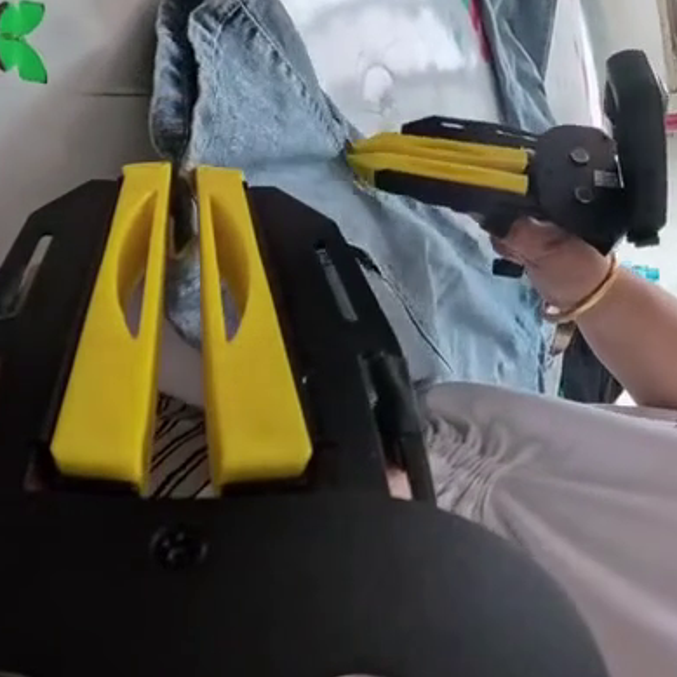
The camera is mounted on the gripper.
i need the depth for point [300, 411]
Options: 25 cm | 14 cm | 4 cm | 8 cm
8 cm

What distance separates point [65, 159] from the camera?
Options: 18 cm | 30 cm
18 cm

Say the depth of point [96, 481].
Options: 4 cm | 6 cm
6 cm

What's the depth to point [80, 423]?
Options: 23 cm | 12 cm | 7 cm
7 cm

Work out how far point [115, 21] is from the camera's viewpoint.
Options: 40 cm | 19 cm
19 cm

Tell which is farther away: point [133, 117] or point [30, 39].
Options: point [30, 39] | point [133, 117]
point [133, 117]

